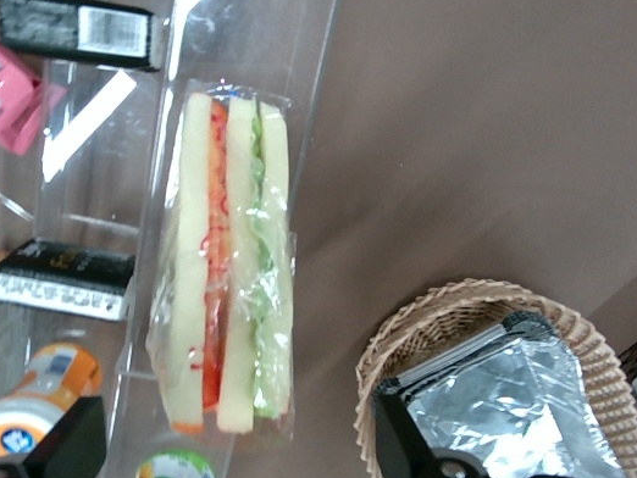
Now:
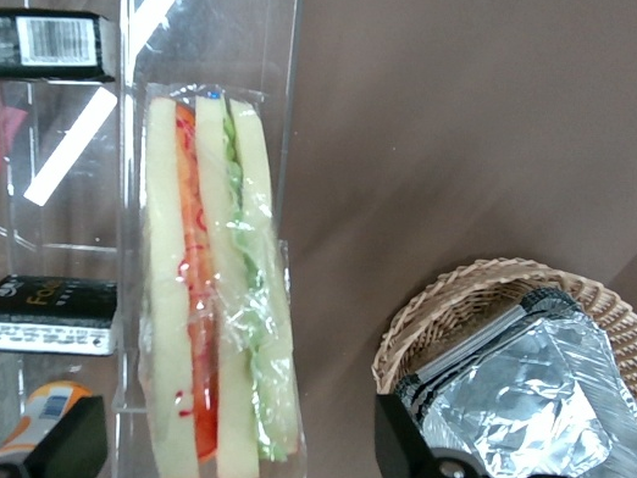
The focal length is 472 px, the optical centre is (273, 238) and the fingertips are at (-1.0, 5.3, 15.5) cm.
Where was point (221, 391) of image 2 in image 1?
[228, 353]
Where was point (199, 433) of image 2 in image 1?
[205, 386]
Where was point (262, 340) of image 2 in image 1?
[268, 314]
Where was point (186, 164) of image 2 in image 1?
[216, 154]
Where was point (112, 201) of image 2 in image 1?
[138, 182]
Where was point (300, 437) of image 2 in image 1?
[291, 401]
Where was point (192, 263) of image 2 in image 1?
[213, 241]
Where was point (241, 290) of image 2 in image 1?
[253, 269]
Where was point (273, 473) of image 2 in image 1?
[263, 431]
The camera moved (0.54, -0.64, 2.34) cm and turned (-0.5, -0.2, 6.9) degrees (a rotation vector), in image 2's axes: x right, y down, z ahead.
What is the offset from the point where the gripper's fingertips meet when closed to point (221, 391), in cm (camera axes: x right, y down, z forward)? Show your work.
Match in image 1: (228, 353)
Lens distortion: small
Without the rotation = (228, 353) rotated by (0.5, 0.2, -6.9) degrees = (244, 353)
Shift in y = 353 - 391 = -38 px
Pixels from centre = 353 - 238 = 115 px
Depth = (focal length * move down - pixels from centre * move ahead) / shift = (472 * (-0.64) - 115 * 2.34) / (-38) = (-302.08 - 269.1) / (-38) = -571.18 / (-38) = 15.0 cm
Right of the camera = (x - centre x) * depth / focal length = (221 - 273) * 15.0 / 472 = -1.7 cm
Down from the camera = (y - centre y) * depth / focal length = (391 - 238) * 15.0 / 472 = 4.9 cm
From the fingertips = (right, down, depth) - fingertips = (-1.7, 4.9, 15.0) - (-1.0, 5.3, 15.5) = (-0.7, -0.4, -0.5) cm
Between the fingers? yes
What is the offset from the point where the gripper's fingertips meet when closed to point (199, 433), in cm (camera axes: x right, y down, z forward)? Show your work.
Match in image 1: (205, 386)
Lens distortion: small
Without the rotation = (205, 386) rotated by (0.5, 0.2, -6.9) degrees = (225, 388)
Shift in y = 388 - 433 = -45 px
Pixels from centre = 388 - 238 = 150 px
Depth = (focal length * move down - pixels from centre * move ahead) / shift = (472 * (-0.64) - 150 * 2.34) / (-45) = (-302.08 - 351) / (-45) = -653.08 / (-45) = 14.5 cm
Right of the camera = (x - centre x) * depth / focal length = (199 - 273) * 14.5 / 472 = -2.3 cm
Down from the camera = (y - centre y) * depth / focal length = (433 - 238) * 14.5 / 472 = 6.0 cm
From the fingertips = (right, down, depth) - fingertips = (-2.3, 6.0, 14.5) - (-1.0, 5.3, 15.5) = (-1.3, 0.7, -1.0) cm
Between the fingers? yes
